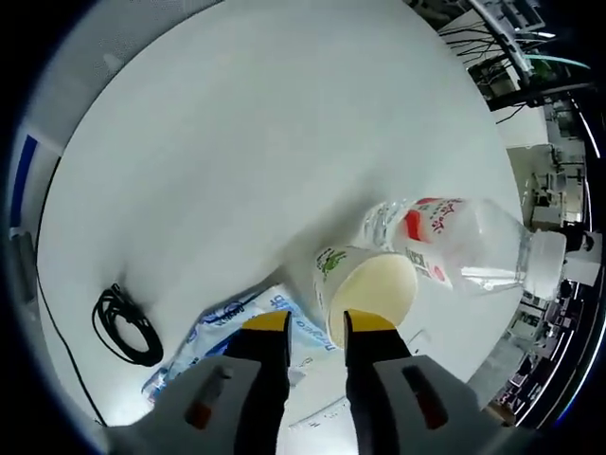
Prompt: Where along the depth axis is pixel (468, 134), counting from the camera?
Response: 23.9 cm

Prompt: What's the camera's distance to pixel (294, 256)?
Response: 18.3 cm

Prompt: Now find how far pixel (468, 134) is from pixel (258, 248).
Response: 36.2 cm

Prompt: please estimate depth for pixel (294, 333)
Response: 17.8 cm

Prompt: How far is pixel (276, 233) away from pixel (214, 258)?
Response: 6.3 cm

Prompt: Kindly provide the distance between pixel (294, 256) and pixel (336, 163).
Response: 9.7 cm

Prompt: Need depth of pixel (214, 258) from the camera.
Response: 16.4 cm

